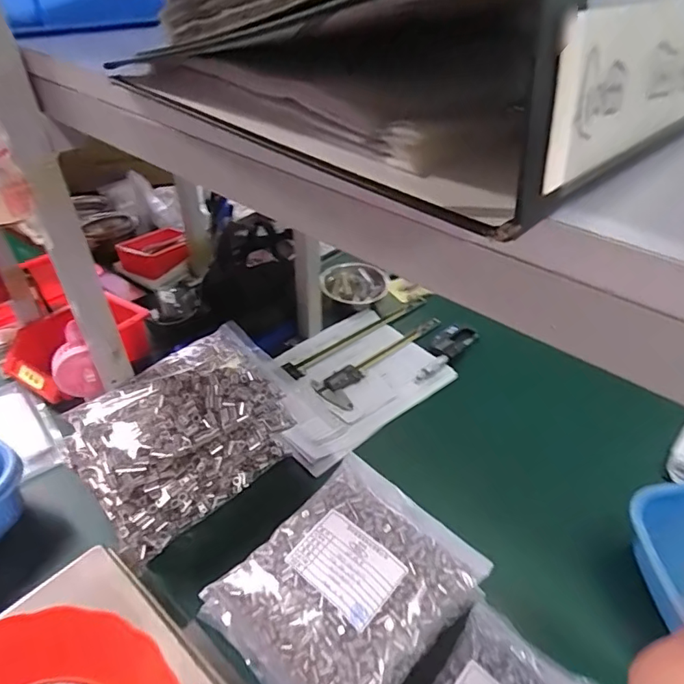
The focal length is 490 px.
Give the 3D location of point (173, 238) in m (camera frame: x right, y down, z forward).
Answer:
(-0.368, -0.227, 1.075)

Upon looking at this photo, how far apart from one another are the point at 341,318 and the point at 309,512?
0.450 m

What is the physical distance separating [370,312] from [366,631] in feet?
1.924

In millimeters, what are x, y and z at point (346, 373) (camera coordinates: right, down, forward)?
(7, 50, 785)

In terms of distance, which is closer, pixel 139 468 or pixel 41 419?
pixel 139 468

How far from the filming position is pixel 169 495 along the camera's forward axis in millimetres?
527

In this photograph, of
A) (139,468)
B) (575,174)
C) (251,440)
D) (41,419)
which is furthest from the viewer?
(41,419)

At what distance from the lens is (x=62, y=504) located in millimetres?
637

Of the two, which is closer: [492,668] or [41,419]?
[492,668]

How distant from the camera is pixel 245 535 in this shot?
23.94 inches

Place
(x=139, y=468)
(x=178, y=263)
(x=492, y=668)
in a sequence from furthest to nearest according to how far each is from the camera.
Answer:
(x=178, y=263), (x=139, y=468), (x=492, y=668)

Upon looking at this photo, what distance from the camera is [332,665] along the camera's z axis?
409 millimetres

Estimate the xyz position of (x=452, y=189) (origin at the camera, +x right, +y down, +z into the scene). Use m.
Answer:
(0.041, -0.057, 0.182)

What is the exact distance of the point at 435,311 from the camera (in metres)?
0.927

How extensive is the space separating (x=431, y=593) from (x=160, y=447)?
310 mm

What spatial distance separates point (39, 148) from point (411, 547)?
53.0 centimetres

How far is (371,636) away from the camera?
17.00 inches

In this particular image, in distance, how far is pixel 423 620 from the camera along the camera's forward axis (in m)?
0.435

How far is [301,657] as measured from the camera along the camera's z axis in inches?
16.45

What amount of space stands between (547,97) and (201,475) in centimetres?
51.1

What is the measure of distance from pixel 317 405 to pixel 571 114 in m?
0.623

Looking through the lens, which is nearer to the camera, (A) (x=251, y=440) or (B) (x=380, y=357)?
(A) (x=251, y=440)

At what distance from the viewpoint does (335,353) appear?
0.837 meters
